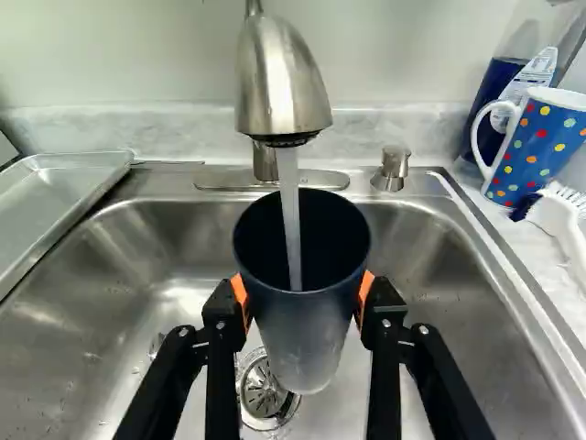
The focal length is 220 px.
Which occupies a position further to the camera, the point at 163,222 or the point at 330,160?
the point at 330,160

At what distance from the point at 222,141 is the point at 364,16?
0.293 metres

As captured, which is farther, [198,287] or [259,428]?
[198,287]

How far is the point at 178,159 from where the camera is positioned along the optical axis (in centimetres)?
42.9

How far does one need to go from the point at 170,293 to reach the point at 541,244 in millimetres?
603

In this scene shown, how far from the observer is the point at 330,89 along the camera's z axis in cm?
37.3

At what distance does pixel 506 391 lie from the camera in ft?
0.708

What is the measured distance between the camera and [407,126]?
38.3cm

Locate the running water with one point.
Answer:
(290, 221)

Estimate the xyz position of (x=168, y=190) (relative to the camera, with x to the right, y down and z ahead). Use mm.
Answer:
(-220, -66, 364)

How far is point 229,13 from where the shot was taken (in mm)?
305

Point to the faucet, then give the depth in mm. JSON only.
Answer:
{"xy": [279, 87], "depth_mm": 101}

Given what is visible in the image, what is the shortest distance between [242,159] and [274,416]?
438mm

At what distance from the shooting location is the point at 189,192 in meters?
0.359

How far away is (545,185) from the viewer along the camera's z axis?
281 millimetres

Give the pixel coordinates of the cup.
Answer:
[306, 339]

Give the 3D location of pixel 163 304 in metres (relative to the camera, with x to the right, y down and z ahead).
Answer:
(-0.267, 0.146, 0.426)

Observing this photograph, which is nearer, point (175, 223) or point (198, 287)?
point (175, 223)

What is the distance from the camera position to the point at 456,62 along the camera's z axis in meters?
0.342

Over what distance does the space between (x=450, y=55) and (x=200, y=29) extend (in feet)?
1.256
